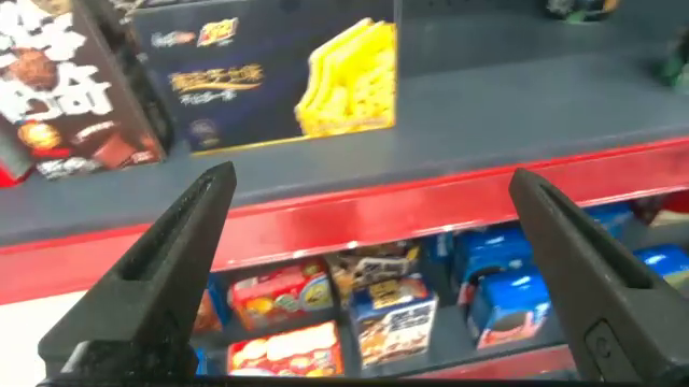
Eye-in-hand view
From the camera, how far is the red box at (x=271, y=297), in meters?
0.584 m
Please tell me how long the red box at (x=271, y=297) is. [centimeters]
15.9 cm
